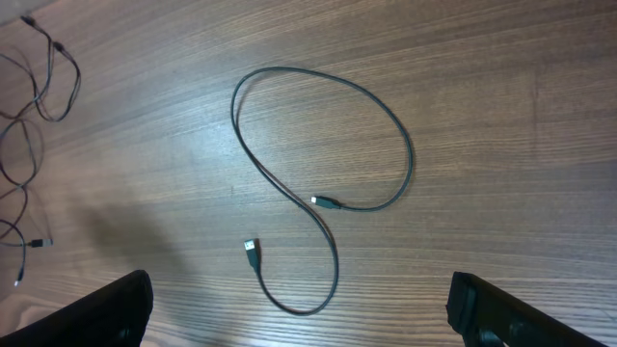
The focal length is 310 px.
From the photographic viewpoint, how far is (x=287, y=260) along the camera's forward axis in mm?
436

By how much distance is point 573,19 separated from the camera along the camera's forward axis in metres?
0.306

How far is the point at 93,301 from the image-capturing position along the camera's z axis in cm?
7.0

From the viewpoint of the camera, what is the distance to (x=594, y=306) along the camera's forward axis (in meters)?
0.318

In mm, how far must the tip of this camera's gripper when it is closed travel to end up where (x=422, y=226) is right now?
310

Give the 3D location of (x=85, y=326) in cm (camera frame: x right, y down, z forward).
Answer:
(-4.7, 3.3, 6.6)

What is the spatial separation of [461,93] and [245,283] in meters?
0.384

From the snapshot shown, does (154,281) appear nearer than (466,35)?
No

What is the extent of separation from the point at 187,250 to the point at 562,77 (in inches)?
20.92

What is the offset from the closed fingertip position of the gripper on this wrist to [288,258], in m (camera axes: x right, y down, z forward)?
(-0.023, 0.085, 0.341)

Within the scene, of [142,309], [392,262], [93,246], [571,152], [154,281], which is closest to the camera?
[142,309]

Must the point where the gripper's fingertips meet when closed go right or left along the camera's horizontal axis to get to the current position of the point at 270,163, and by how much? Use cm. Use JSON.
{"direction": "left", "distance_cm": 4.8}

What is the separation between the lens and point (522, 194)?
333 millimetres

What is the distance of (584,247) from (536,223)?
47mm

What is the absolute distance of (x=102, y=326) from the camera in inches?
2.80

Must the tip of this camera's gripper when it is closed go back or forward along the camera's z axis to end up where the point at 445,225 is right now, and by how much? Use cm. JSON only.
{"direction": "forward", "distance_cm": 26.7}

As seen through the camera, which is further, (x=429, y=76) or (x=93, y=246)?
(x=93, y=246)

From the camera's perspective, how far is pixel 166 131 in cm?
49.4

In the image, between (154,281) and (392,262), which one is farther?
(154,281)

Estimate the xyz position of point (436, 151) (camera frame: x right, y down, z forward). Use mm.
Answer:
(151, -24, 359)

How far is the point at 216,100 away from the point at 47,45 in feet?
1.281

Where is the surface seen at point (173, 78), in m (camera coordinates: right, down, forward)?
(-0.204, -0.145, 0.481)

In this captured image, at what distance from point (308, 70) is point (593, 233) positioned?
1.173 ft

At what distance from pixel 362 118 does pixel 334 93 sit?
48mm

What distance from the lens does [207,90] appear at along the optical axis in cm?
46.1

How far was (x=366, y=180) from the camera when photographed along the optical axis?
0.390m

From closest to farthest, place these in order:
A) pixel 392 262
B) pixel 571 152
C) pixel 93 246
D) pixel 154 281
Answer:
pixel 571 152
pixel 392 262
pixel 154 281
pixel 93 246
